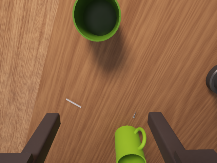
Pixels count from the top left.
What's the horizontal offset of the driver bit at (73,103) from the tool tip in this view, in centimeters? 9.2 centimeters left.
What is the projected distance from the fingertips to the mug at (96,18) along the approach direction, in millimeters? 276 millimeters.
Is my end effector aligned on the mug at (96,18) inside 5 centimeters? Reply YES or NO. NO.
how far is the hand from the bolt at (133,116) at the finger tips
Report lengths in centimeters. 34.6 centimeters.
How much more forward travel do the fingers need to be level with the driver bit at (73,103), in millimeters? 280 millimeters.
